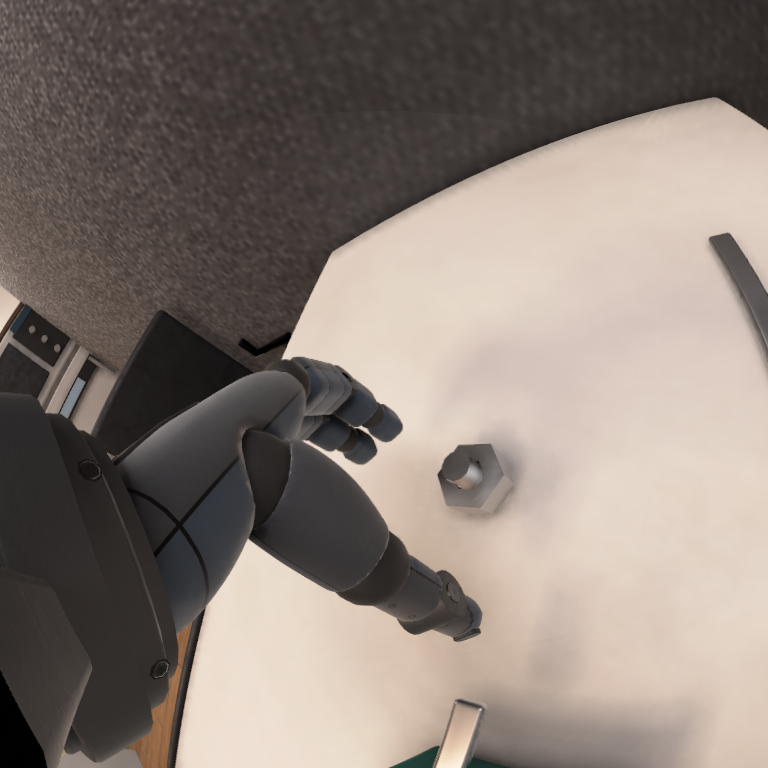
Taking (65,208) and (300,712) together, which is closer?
(300,712)

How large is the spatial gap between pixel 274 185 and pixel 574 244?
0.449m

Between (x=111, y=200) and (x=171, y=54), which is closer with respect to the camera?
(x=171, y=54)

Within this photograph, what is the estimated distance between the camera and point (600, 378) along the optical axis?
168mm

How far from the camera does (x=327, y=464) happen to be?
0.077m

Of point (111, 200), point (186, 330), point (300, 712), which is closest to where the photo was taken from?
point (300, 712)

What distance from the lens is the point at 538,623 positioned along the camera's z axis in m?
0.124

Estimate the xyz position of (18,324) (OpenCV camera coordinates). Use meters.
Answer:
(-1.788, -0.291, 1.003)

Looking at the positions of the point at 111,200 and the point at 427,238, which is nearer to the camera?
the point at 427,238

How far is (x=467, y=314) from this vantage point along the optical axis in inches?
10.51

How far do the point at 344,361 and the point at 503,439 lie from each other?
200 mm

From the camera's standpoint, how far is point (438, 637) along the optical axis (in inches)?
5.85

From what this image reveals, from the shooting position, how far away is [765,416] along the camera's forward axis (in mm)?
91

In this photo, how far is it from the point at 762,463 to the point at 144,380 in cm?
99.5

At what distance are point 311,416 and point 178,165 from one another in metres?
0.583

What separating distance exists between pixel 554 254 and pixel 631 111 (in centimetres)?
27.1

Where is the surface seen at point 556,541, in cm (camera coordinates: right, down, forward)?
(8.3, 7.6, 14.1)

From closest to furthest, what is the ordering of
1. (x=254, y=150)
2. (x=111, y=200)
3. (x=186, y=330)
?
(x=254, y=150) → (x=111, y=200) → (x=186, y=330)

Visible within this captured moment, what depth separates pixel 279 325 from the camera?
2.645ft

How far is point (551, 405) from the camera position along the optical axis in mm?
181

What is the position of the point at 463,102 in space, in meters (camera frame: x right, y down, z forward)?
(0.094, -0.333, 0.310)

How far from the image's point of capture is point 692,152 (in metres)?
0.174

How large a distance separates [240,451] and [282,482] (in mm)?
11
